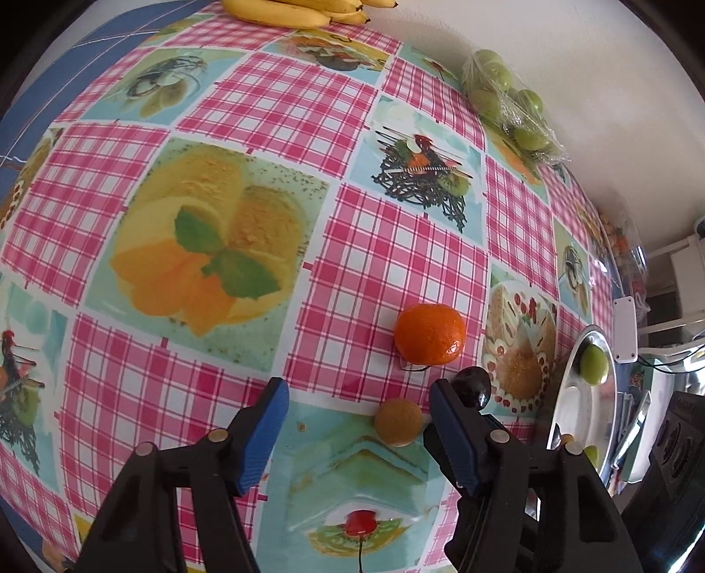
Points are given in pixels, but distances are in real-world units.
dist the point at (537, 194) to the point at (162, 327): 370 mm
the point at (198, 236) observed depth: 117 mm
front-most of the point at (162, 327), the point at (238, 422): The point at (238, 422)
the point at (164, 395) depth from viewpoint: 99 mm
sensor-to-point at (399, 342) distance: 130 mm
